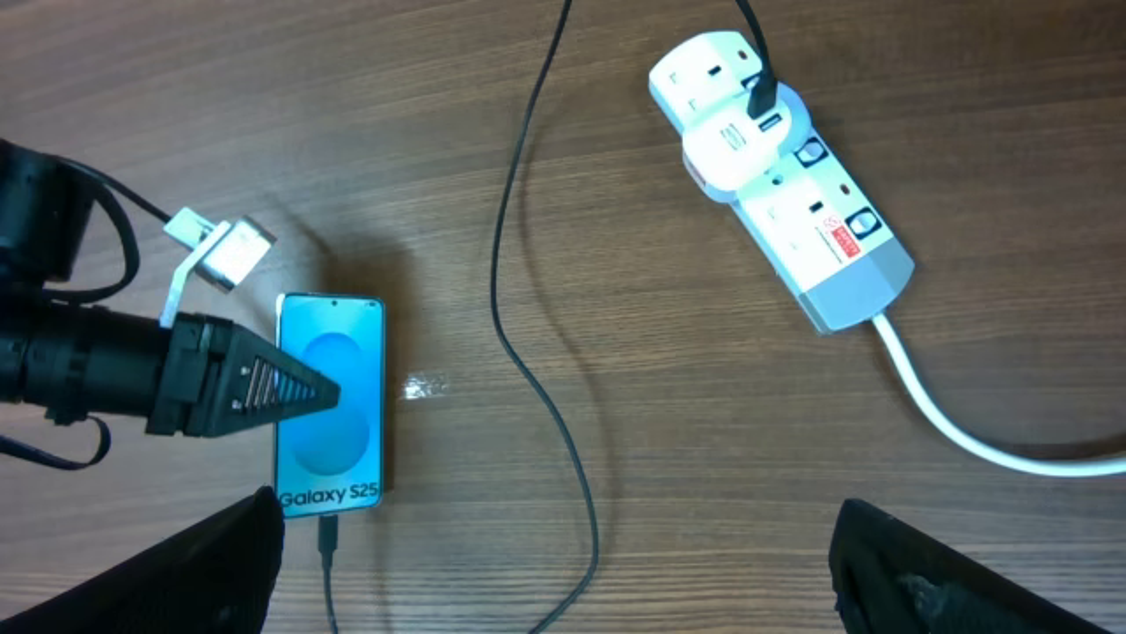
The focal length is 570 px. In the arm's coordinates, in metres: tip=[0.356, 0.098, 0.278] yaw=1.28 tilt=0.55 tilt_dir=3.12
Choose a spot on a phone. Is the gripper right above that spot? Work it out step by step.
Phone: at (329, 324)
Going straight down, the gripper lands at: (631, 412)
Offset right in the picture ≈ -0.196 m
Offset up in the picture ≈ 0.056 m
Picture right, in the arm's axes = (cos(yaw), sin(yaw)) = (cos(1.28), sin(1.28)) = (0.287, 0.958)
Picture up, in the arm's axes = (-sin(yaw), cos(yaw)) = (-0.958, 0.287)
Move = offset right · picture right + offset up · picture up = -0.196 · (0.287, 0.958) + 0.056 · (-0.958, 0.287) = (-0.110, -0.172) m
Goal = tip + move = (0.356, 0.098) + (-0.110, -0.172) = (0.246, -0.074) m
Distance to move = √((-0.110)² + (-0.172)²) = 0.204 m
Lined up (within 0.02 m)? 0.204 ≥ 0.02, so no
